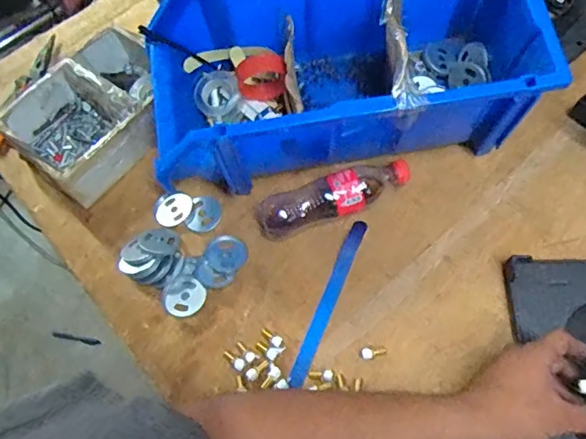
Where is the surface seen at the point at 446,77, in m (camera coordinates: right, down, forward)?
(0.207, -0.192, 0.688)

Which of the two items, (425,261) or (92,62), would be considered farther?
(92,62)

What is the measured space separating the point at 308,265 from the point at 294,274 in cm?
2.1

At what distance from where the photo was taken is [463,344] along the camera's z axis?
1.913 feet

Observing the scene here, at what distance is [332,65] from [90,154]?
1.099 feet

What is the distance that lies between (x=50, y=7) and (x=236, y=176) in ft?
4.269

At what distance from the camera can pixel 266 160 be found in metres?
0.618

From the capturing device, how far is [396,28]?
53.3cm

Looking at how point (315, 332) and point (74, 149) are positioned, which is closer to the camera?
point (315, 332)

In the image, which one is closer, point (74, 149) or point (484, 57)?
point (484, 57)

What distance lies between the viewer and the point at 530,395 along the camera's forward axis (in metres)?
0.439

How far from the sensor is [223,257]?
0.643 meters

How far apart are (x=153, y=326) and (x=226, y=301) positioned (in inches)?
3.63

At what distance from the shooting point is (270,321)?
610mm

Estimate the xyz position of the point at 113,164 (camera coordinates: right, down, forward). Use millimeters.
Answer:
(-232, -72, 674)

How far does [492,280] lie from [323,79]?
344mm

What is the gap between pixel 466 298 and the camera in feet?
1.976

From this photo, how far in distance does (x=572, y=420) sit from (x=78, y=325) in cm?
121.4

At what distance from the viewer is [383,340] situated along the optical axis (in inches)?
23.23

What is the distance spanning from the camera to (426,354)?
582mm

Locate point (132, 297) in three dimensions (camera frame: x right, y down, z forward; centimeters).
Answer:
(-19.7, 9.6, 64.0)
